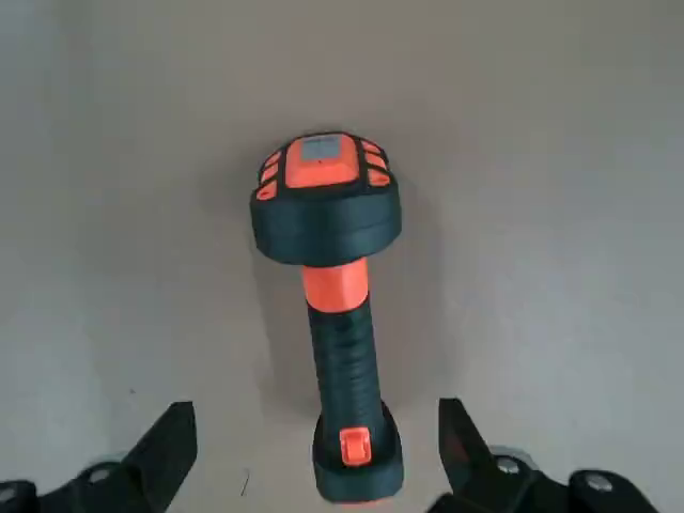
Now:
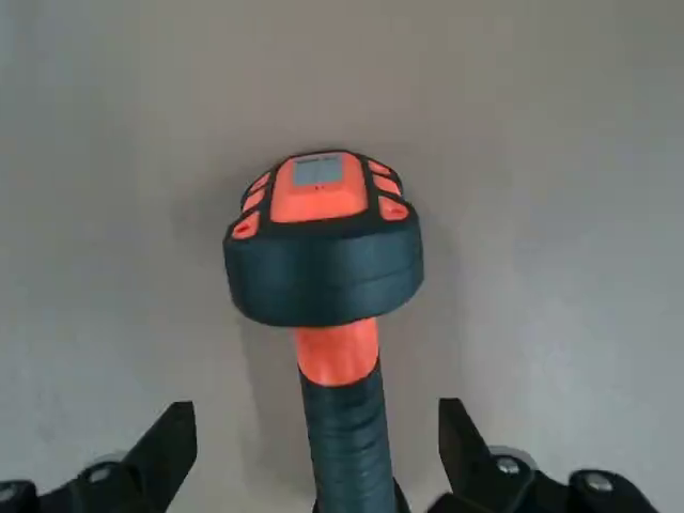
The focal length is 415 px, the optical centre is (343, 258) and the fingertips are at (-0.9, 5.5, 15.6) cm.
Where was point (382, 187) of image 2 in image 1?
[370, 162]
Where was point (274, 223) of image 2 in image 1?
[288, 188]
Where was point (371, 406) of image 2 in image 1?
[362, 328]
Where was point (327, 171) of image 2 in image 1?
[328, 149]
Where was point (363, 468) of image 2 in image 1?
[357, 376]
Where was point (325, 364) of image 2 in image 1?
[326, 295]
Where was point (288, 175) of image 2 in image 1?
[296, 152]
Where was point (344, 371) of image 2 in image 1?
[342, 300]
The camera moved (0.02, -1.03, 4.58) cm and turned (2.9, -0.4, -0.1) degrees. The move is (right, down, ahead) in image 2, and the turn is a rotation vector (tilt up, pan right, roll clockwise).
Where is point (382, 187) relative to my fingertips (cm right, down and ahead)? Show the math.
Same point in image 1: (370, 162)
Lens distortion: small
With the camera's turn undone = (370, 162) rotated by (-2.9, 0.4, 0.1) degrees = (373, 184)
Disparity in x = 373 - 382 = -9 px, too small to triangulate
Depth: about 16.0 cm
Right of the camera = (x - centre x) * depth / focal length = (382 - 343) * 16.0 / 415 = 1.5 cm
Down from the camera = (y - centre y) * depth / focal length = (187 - 258) * 16.0 / 415 = -2.7 cm
From the fingertips = (right, down, depth) - fingertips = (1.5, -2.7, 16.0) - (-0.9, 5.5, 15.6) = (2.4, -8.2, 0.4) cm
Is that point where the fingertips would close? no
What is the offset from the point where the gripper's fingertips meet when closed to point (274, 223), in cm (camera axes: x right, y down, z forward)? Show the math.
Same point in image 1: (288, 188)
Lens distortion: small
With the camera's turn undone = (288, 188) rotated by (-2.9, 0.4, 0.1) degrees = (291, 209)
Disparity in x = 291 - 274 = 17 px
Pixels from centre = 291 - 343 = -52 px
Depth = (focal length * move right - pixels from centre * move ahead) / disparity = (415 * 0.02 - (-52) * 4.58) / 17 = (8.3 - (-238.16)) / 17 = 246.46 / 17 = 14.5 cm
Right of the camera = (x - centre x) * depth / focal length = (274 - 343) * 14.5 / 415 = -2.4 cm
Down from the camera = (y - centre y) * depth / focal length = (223 - 258) * 14.5 / 415 = -1.2 cm
From the fingertips = (right, down, depth) - fingertips = (-2.4, -1.2, 14.5) - (-0.9, 5.5, 15.6) = (-1.5, -6.7, -1.1) cm
Is that point where the fingertips would close? no
